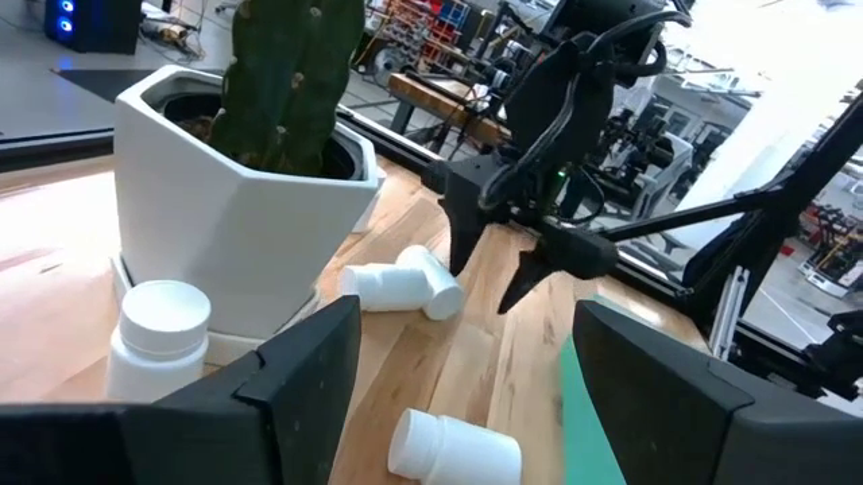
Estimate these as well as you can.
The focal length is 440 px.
[request] To tow the tall green cactus farther from the white bottle @ 159,332, which way should the robot drag it, right or left? Return JSON.
[reply] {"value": "right"}
[request] Someone behind the camera has a finger on the white bottle @ 159,332. Should I tell them to slide it right or left to reach the tall green cactus? Return JSON.
[reply] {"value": "right"}
[request] A scanner reads this picture one horizontal line at a time, beginning with the bottom line. Which of the tall green cactus or the white cap @ 166,305 does it reach first? Return JSON.
[reply] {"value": "the white cap"}
